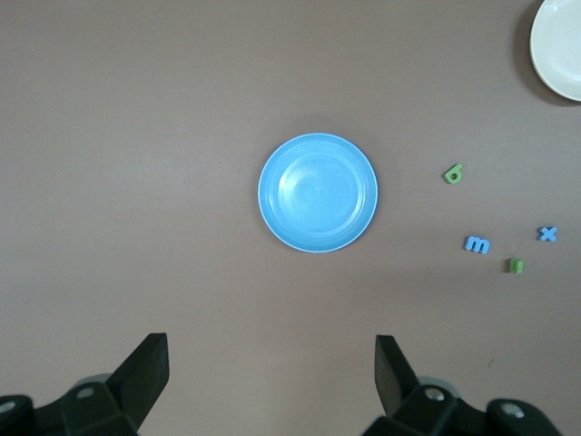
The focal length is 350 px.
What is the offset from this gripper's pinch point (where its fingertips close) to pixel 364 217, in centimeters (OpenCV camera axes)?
(13.0, -7.0, 43.0)

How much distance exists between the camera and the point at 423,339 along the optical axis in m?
0.623

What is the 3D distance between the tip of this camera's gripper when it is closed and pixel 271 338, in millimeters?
496

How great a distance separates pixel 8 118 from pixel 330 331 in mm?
699

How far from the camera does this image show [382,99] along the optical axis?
1.960ft

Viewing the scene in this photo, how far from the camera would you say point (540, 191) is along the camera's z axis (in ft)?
1.947

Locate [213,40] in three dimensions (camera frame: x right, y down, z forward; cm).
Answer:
(-13.8, -31.4, 60.5)

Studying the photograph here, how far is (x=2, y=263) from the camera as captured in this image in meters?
0.654

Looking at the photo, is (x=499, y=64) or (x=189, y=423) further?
(x=189, y=423)

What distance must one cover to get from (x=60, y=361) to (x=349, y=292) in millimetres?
560

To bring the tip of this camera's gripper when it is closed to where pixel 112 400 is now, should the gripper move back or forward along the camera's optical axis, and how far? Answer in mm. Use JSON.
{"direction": "back", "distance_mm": 62}

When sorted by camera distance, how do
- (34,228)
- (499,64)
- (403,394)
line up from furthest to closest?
1. (34,228)
2. (499,64)
3. (403,394)

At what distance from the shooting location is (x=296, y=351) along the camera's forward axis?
0.636 meters

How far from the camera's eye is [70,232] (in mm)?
643

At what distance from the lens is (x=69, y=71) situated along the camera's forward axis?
2.041ft

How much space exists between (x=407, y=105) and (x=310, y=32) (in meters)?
0.206

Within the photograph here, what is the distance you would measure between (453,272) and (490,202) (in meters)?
0.135

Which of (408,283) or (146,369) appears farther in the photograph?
(408,283)

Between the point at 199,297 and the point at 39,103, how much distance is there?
45.4 cm

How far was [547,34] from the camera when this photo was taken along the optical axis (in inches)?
22.21

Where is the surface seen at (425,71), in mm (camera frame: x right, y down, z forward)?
(223, -254, 591)

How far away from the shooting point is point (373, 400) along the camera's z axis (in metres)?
0.635

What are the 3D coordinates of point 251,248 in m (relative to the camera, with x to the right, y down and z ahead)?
(-0.075, 0.047, 0.628)

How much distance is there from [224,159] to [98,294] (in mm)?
345

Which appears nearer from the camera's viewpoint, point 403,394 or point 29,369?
point 403,394

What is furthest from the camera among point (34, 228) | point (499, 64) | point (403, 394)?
point (34, 228)

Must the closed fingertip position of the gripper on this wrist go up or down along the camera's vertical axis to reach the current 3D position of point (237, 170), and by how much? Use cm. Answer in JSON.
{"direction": "up", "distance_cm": 15.3}
